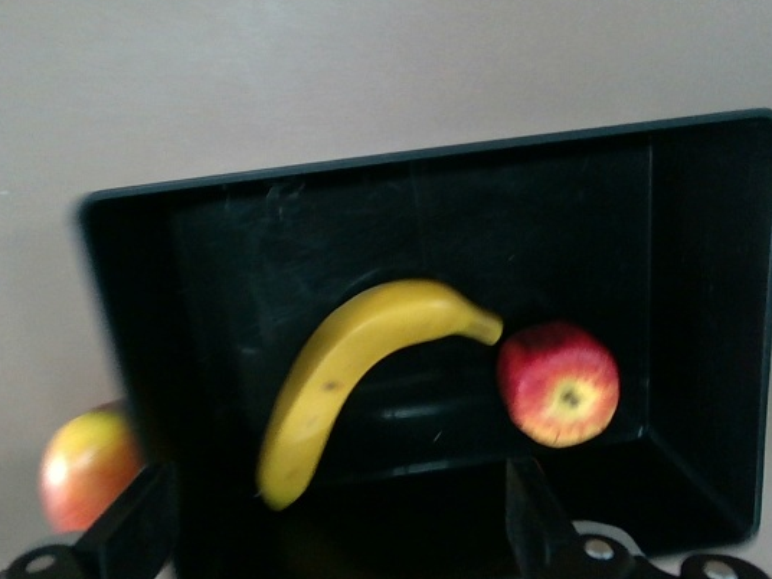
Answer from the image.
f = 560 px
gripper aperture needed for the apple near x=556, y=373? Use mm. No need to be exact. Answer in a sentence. To fit around the apple near x=556, y=373, the fingers should spread 67 mm.
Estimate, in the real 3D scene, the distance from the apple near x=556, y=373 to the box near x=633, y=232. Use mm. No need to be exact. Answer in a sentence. Measured point to point, the apple near x=556, y=373 and the box near x=633, y=232 are 114 mm apart.
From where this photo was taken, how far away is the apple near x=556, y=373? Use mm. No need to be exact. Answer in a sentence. The estimated depth of the apple near x=556, y=373 from the camera is 318 mm.
